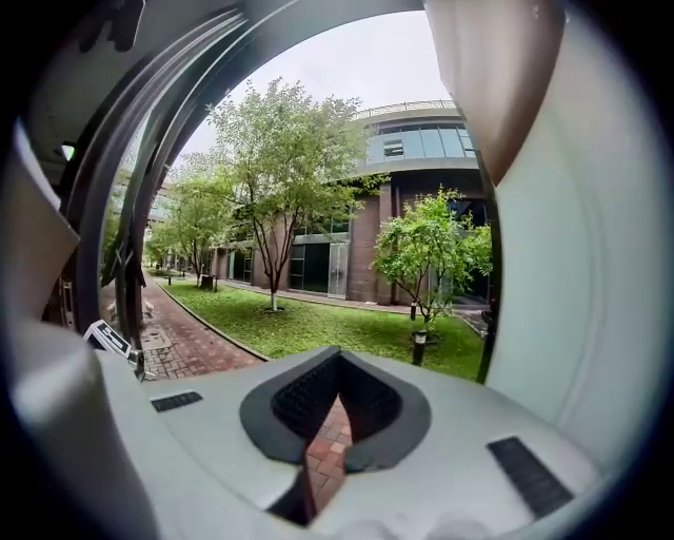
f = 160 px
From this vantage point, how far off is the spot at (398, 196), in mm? Approximately 6161 mm
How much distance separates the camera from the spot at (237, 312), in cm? Approximately 373.2 cm
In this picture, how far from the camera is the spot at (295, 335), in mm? Approximately 2783 mm
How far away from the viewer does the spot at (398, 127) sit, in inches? Approximately 243.4 in
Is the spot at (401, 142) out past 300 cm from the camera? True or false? True
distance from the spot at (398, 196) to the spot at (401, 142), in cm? Approximately 307.6 cm
